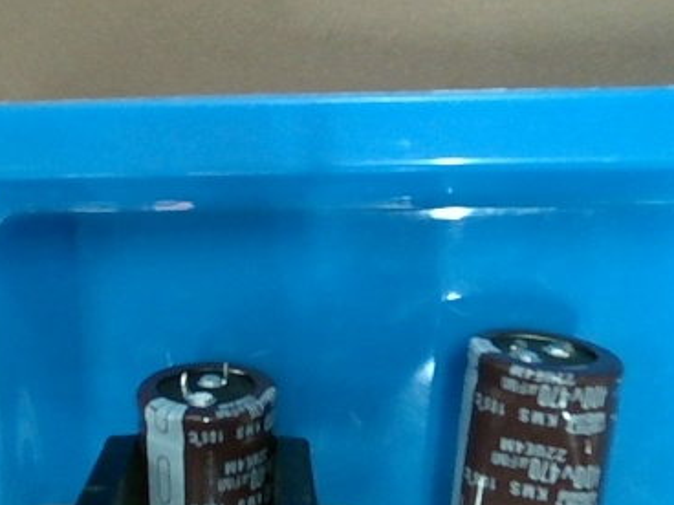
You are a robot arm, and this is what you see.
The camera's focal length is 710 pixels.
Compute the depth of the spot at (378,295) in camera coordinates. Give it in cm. 16.5 cm
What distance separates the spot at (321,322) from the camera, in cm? 16.5 cm
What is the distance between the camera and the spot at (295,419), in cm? 17.0 cm
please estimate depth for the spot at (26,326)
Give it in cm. 16.2 cm
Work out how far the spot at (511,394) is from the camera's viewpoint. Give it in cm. 14.2 cm
